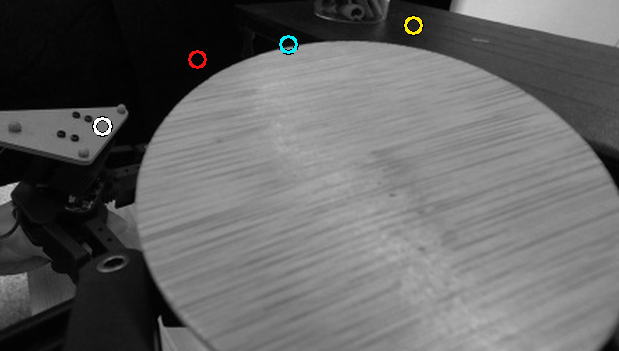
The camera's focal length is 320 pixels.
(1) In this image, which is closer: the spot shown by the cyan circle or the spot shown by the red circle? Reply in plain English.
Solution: Going with the spot shown by the cyan circle.
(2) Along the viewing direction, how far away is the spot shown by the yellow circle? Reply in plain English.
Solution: About 26.9 cm from the camera.
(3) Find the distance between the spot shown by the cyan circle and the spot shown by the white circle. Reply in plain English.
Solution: The distance is about 14.3 cm.
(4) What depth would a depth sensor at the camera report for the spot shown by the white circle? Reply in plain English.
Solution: Maybe 21.0 cm.
